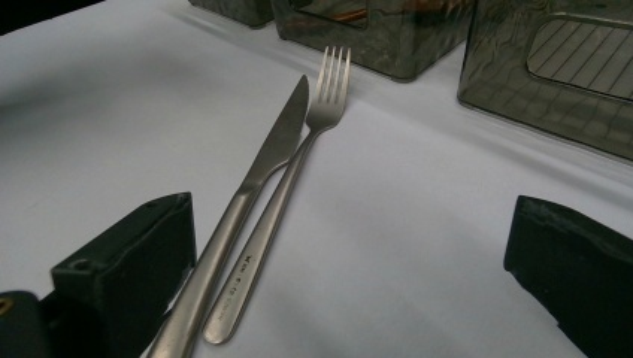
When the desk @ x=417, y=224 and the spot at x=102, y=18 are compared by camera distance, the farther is the spot at x=102, y=18.
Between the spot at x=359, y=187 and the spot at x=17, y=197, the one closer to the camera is the spot at x=359, y=187.
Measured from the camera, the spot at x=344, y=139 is 7.8 in away.
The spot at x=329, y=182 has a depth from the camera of 6.9 in.
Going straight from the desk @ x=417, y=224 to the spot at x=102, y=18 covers 19.2 in.
